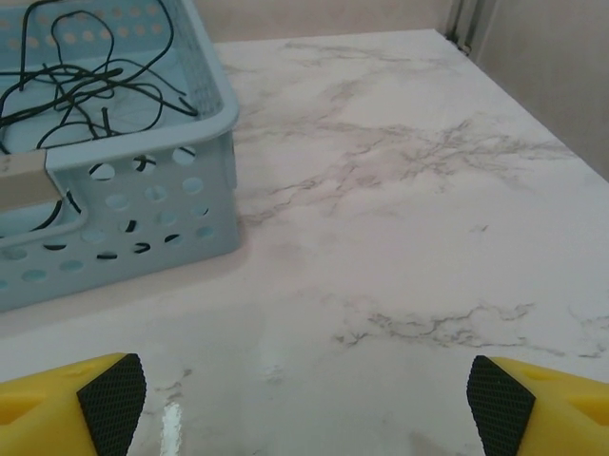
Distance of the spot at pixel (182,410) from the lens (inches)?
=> about 5.7 inches
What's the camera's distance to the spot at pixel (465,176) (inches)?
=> about 9.6 inches
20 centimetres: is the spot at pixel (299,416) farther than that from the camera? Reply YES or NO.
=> NO
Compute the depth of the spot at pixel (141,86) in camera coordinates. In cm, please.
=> about 30.8 centimetres
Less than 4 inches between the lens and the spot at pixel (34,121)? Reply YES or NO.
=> NO
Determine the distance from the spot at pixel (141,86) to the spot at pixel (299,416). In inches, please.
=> about 11.2 inches
